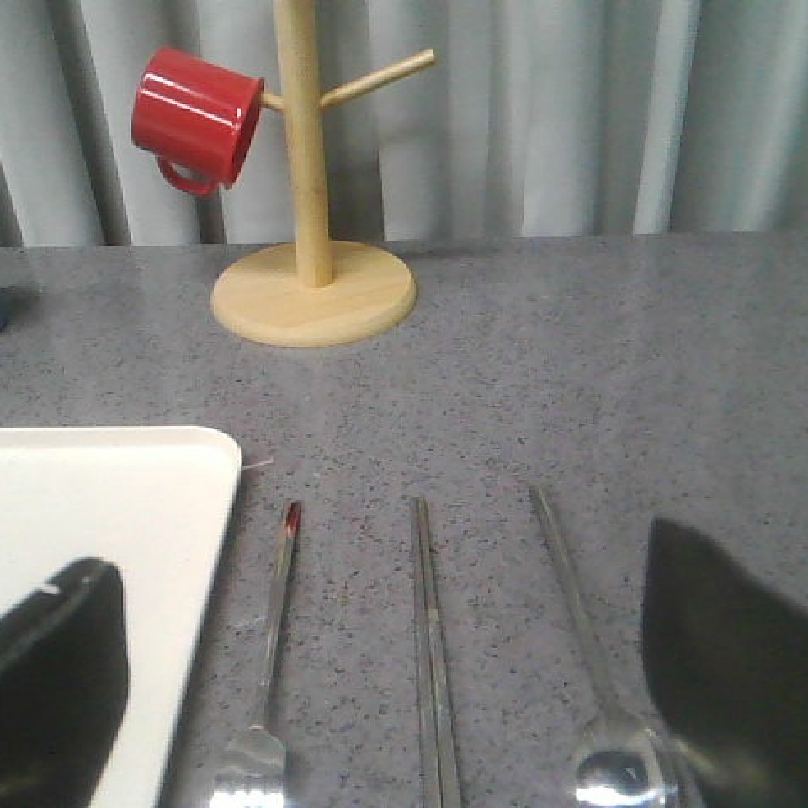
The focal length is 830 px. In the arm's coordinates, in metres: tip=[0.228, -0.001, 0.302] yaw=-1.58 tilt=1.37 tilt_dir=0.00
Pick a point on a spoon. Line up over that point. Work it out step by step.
Spoon: pixel (623, 758)
Where the gripper would land: below the picture
Gap right in the picture ≈ 0.069 m
Gap up in the picture ≈ 0.102 m
Picture right, in the arm's axes = (cos(yaw), sin(yaw)) = (cos(-1.58), sin(-1.58)) = (-0.009, -1.000)
Picture up, in the arm's axes = (-sin(yaw), cos(yaw)) = (1.000, -0.009)
Move = gap right * picture right + gap up * picture up = 0.069 * (-0.009, -1.000) + 0.102 * (1.000, -0.009) = (0.101, -0.070) m
New position = tip + move = (0.228, -0.001) + (0.101, -0.070) = (0.329, -0.071) m
Distance to move = sqrt(0.101^2 + (-0.070)^2) = 0.123 m
Lined up before moving (within 0.02 m)? 0.123 >= 0.02, so no
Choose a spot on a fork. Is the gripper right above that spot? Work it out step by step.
Fork: pixel (249, 781)
Where the gripper would land: below the picture
Gap right in the picture ≈ -0.066 m
Gap up in the picture ≈ 0.095 m
Picture right, in the arm's axes = (cos(yaw), sin(yaw)) = (cos(-1.58), sin(-1.58)) = (-0.009, -1.000)
Picture up, in the arm's axes = (-sin(yaw), cos(yaw)) = (1.000, -0.009)
Move = gap right * picture right + gap up * picture up = -0.066 * (-0.009, -1.000) + 0.095 * (1.000, -0.009) = (0.096, 0.065) m
New position = tip + move = (0.228, -0.001) + (0.096, 0.065) = (0.324, 0.064) m
Distance to move = sqrt(0.096^2 + 0.065^2) = 0.116 m
Lined up (within 0.02 m)? 0.116 >= 0.02, so no
